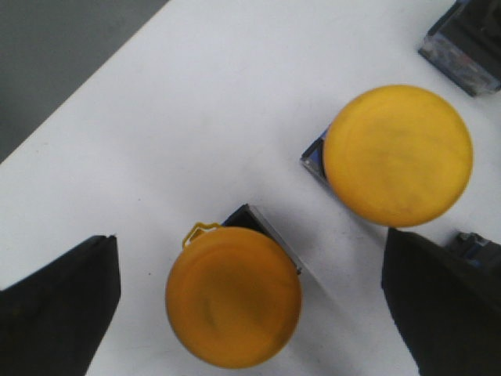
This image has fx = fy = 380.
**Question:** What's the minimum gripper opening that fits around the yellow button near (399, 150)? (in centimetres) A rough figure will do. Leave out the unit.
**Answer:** 4

